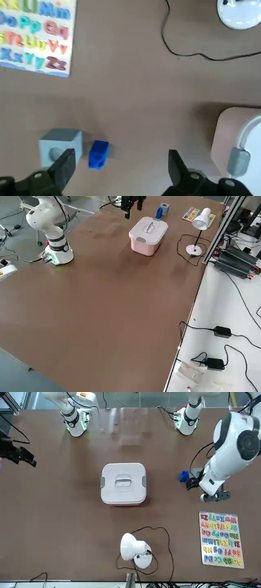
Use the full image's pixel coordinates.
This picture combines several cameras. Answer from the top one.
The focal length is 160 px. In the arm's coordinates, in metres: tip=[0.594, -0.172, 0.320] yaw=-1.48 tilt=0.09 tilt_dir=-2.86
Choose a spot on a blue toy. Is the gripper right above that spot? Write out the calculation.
Blue toy: at (98, 154)
Going straight down, the gripper lands at: (128, 94)
Offset right in the picture ≈ -0.086 m
Offset up in the picture ≈ -0.158 m
Picture right, in the arm's axes = (cos(yaw), sin(yaw)) = (cos(-1.48), sin(-1.48)) = (0.091, -0.996)
Picture up, in the arm's axes = (-sin(yaw), cos(yaw)) = (0.996, 0.091)
Move = offset right × picture right + offset up × picture up = -0.086 × (0.091, -0.996) + (-0.158) × (0.996, 0.091) = (-0.165, 0.071) m
Target = tip + move = (0.594, -0.172) + (-0.165, 0.071) = (0.429, -0.101) m
Length of the move = √((-0.165)² + 0.071²) = 0.180 m
Lined up (within 0.02 m)? 0.180 ≥ 0.02, so no
